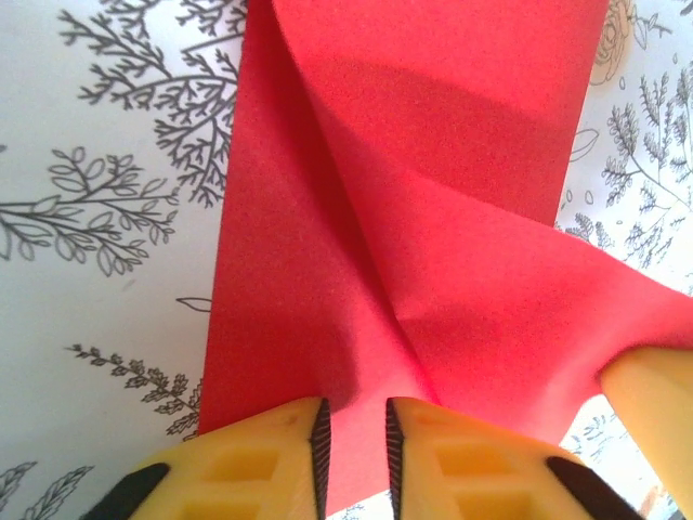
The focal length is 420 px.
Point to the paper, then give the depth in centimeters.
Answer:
(434, 163), 9.3 centimeters

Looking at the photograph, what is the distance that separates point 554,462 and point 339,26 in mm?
78

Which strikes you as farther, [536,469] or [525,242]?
[525,242]

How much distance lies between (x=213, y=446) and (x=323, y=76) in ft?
0.215

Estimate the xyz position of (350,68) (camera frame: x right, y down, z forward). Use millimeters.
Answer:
(0, -35, 76)

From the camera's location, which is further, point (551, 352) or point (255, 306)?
point (551, 352)

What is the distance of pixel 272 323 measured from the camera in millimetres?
80

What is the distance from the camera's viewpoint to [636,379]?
82 mm

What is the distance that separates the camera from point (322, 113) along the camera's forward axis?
0.075 meters

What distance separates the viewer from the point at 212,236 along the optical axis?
7.0cm

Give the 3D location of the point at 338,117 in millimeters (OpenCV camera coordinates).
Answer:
(-2, -26, 77)

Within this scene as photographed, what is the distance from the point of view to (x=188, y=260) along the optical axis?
69mm

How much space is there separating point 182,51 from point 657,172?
0.182 m

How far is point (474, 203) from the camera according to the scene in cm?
8.8

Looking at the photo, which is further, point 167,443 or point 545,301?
point 545,301

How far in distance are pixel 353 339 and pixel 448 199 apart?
3.6 centimetres

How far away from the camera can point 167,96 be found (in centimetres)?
6.1

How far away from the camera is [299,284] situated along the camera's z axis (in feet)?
0.267
